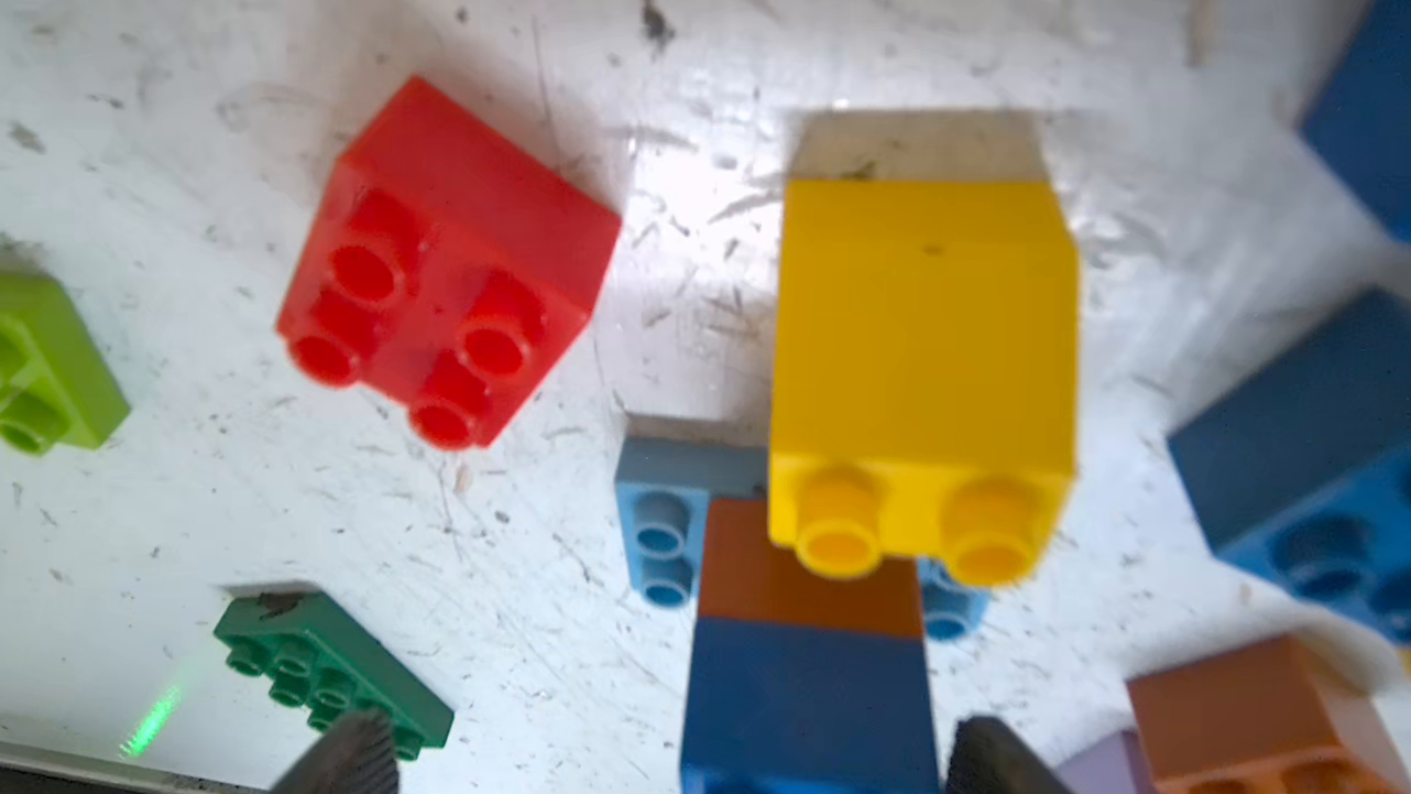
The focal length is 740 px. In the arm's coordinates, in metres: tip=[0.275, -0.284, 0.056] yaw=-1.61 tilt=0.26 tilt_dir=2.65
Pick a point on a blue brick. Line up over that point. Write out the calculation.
Blue brick: at (1403, 479)
Spot straight below the gripper: (670, 757)
Offset right in the picture ≈ 0.079 m
Offset up in the picture ≈ 0.037 m
Picture right, in the arm's axes = (cos(yaw), sin(yaw)) = (cos(-1.61), sin(-1.61)) = (-0.039, -0.999)
Picture up, in the arm's axes = (-sin(yaw), cos(yaw)) = (0.999, -0.039)
Move = offset right × picture right + offset up × picture up = 0.079 × (-0.039, -0.999) + 0.037 × (0.999, -0.039) = (0.034, -0.080) m
Target = tip + move = (0.275, -0.284) + (0.034, -0.080) = (0.309, -0.364) m
Distance to move = √(0.034² + (-0.080)²) = 0.087 m
Lined up to begin with (within 0.02 m)? 0.087 ≥ 0.02, so no
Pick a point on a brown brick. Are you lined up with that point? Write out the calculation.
Brown brick: at (1271, 749)
Spot straight below the gripper: (670, 757)
Offset right in the picture ≈ 0.100 m
Offset up in the picture ≈ -0.031 m
Picture right, in the arm's axes = (cos(yaw), sin(yaw)) = (cos(-1.61), sin(-1.61)) = (-0.039, -0.999)
Picture up, in the arm's axes = (-sin(yaw), cos(yaw)) = (0.999, -0.039)
Move = offset right × picture right + offset up × picture up = 0.100 × (-0.039, -0.999) + (-0.031) × (0.999, -0.039) = (-0.035, -0.099) m
Target = tip + move = (0.275, -0.284) + (-0.035, -0.099) = (0.240, -0.383) m
Distance to move = √((-0.035)² + (-0.099)²) = 0.105 m
Lined up (within 0.02 m)? 0.105 ≥ 0.02, so no
